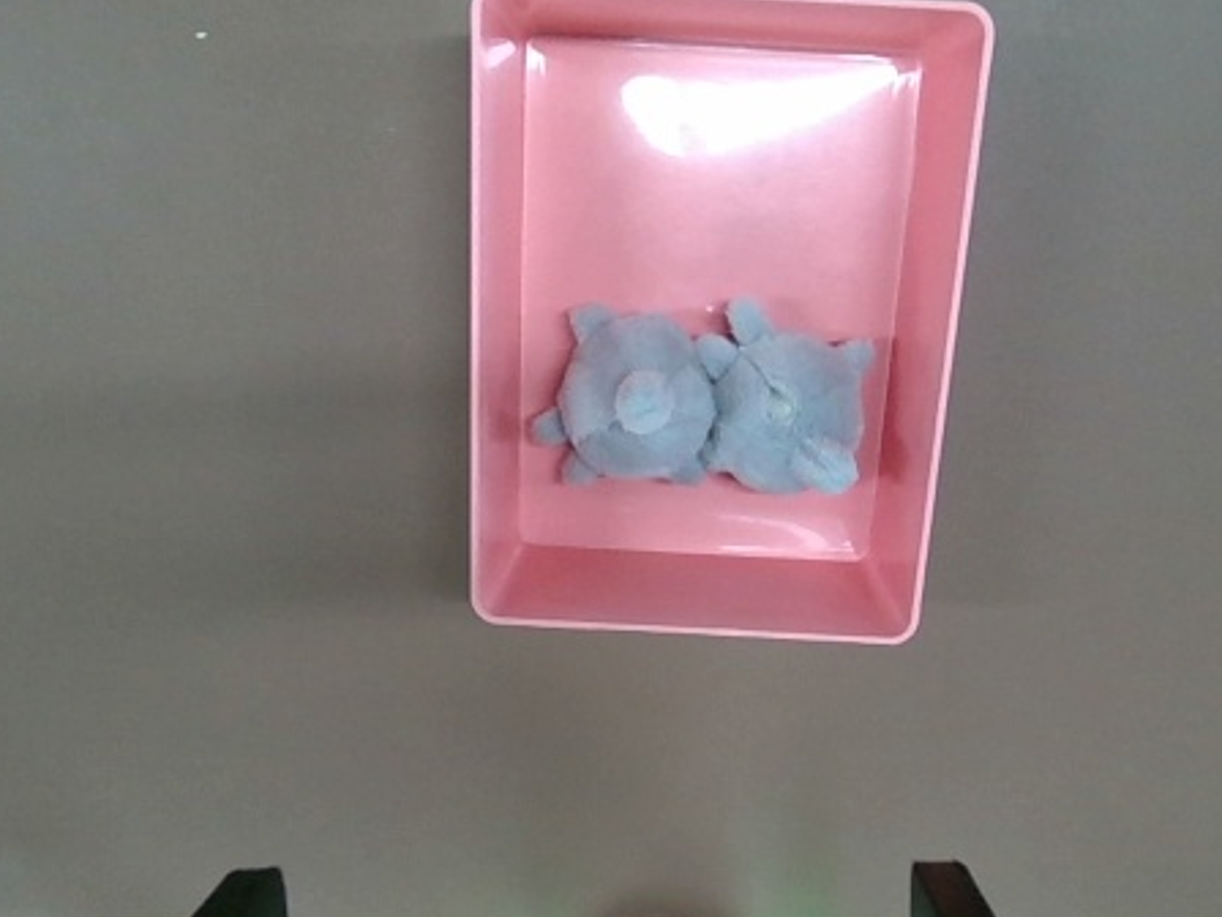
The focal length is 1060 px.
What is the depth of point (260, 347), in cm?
62.8
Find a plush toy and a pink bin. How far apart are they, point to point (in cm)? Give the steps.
Plush toy: at (786, 432), depth ≈ 56.3 cm
Pink bin: at (691, 151), depth ≈ 59.3 cm
Gap across the image ≈ 16.8 cm
Depth gap = 59.3 − 56.3 = 3.0 cm
Distance = √(gap across the image² + depth gap²) = √(16.8² + 3.0²) = 17.1 cm
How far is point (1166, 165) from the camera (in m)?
0.59
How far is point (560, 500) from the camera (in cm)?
65.7
